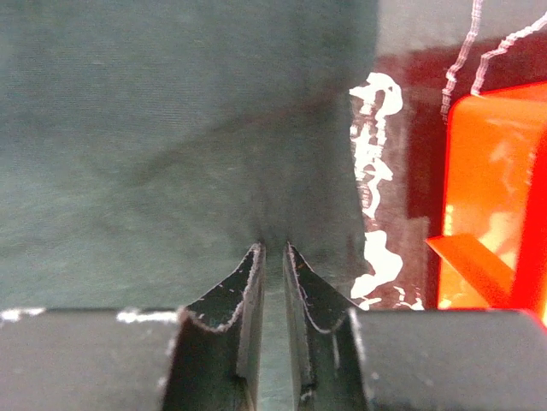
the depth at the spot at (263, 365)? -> about 18.2 cm
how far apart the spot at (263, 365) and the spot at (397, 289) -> about 8.2 cm
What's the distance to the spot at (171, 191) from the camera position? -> about 13.9 cm
